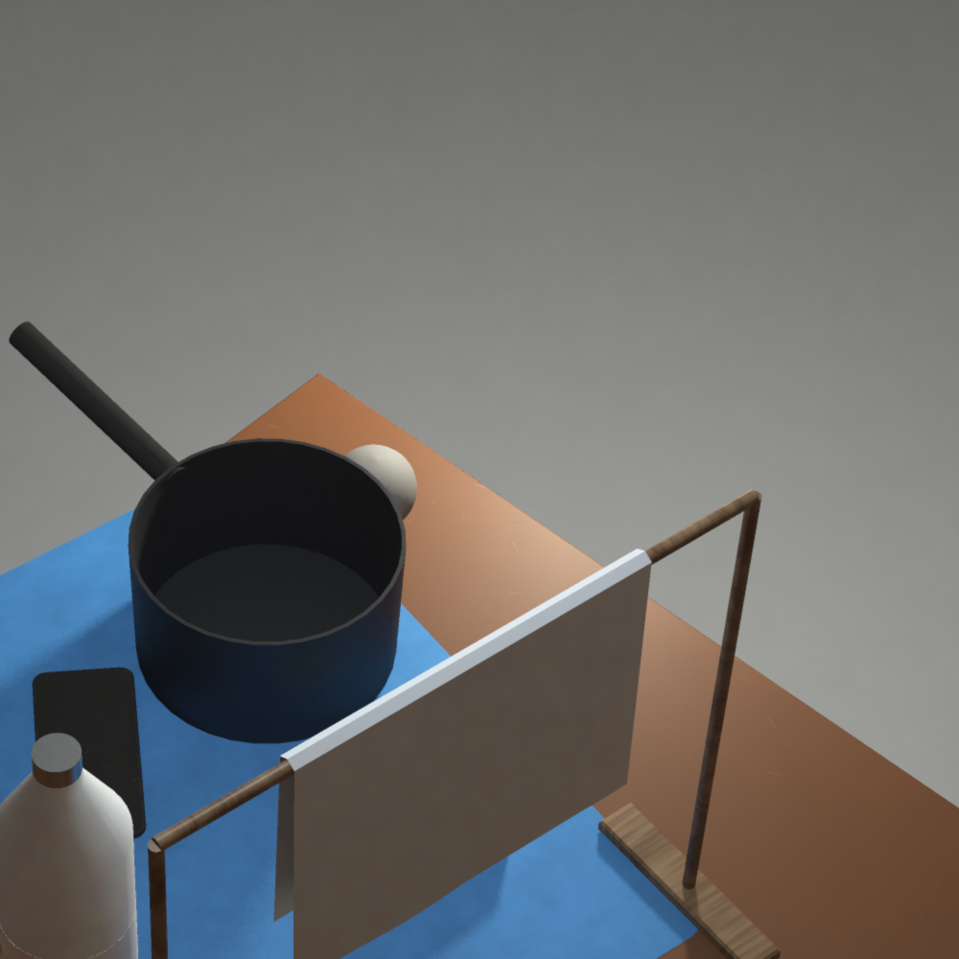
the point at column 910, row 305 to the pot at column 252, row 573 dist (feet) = 4
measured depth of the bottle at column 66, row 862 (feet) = 7
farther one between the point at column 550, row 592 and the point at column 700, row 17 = point at column 700, row 17
